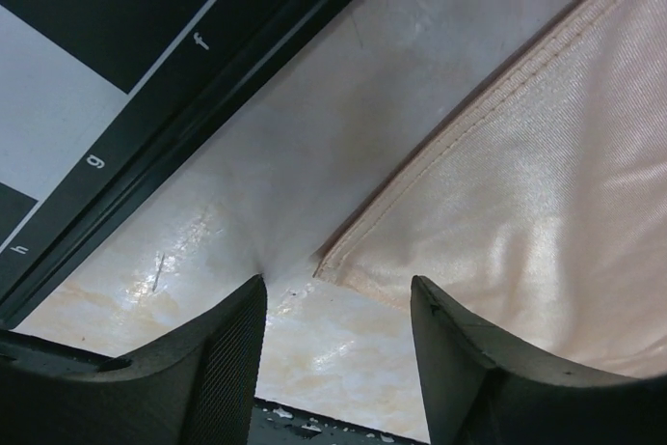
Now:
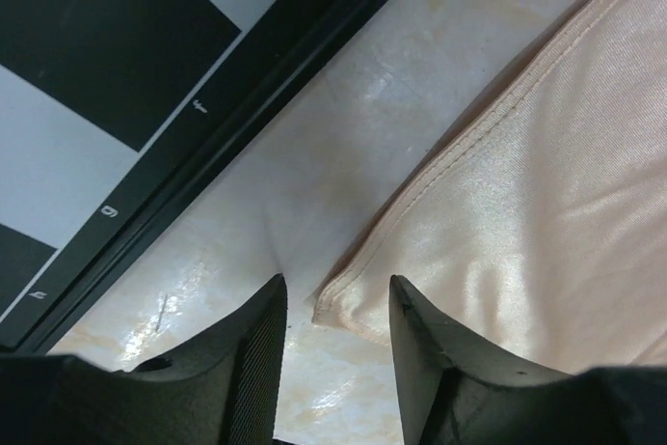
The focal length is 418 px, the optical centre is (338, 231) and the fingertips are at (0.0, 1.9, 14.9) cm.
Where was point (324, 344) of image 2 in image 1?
[330, 314]
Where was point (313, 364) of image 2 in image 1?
[317, 332]
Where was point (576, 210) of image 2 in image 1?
[631, 175]
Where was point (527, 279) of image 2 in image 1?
[561, 246]
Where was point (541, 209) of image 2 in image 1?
[589, 170]
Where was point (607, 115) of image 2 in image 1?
out of view
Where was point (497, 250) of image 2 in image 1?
[532, 212]
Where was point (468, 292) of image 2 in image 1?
[494, 259]
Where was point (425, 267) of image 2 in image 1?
[449, 227]
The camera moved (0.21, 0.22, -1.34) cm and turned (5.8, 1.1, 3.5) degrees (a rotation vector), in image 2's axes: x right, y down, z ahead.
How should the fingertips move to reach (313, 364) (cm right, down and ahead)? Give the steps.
Same point in image 1: (317, 332)
Lens distortion: small
Without the rotation = (317, 332) rotated by (-5.8, -1.1, -3.5) degrees = (316, 380)
Disparity in y = 380 − 364 = 16 px
Pixels from centre = 380 − 231 = 149 px
Depth = (focal length × move down − pixels from centre × move ahead) ÷ disparity = (418 × 0.22 − 149 × (-1.34)) ÷ 16 = (91.96 − (-199.66)) ÷ 16 = 291.62 ÷ 16 = 18.2 cm
Right of the camera = (x − centre x) × depth ÷ focal length = (313 − 338) × 18.2 ÷ 418 = -1.1 cm
Down from the camera = (y − centre y) × depth ÷ focal length = (364 − 231) × 18.2 ÷ 418 = 5.8 cm
Offset = (right, down, depth) − fingertips = (-1.1, 5.8, 18.2) − (0.0, 1.9, 14.9) = (-1.1, 3.9, 3.3) cm
Would the fingertips close on that exact spot? no
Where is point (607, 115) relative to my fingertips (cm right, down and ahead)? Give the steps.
Same point in image 1: out of view, so can't triangulate
Depth ≈ 13.5 cm
Right of the camera = (x − centre x) × depth ÷ focal length = (607 − 338) × 13.5 ÷ 418 = 8.7 cm
Down from the camera = (y − centre y) × depth ÷ focal length = (115 − 231) × 13.5 ÷ 418 = -3.7 cm
Offset = (right, down, depth) − fingertips = (8.7, -3.7, 13.5) − (0.0, 1.9, 14.9) = (8.7, -5.6, -1.4) cm
Would the fingertips close on that exact spot? no
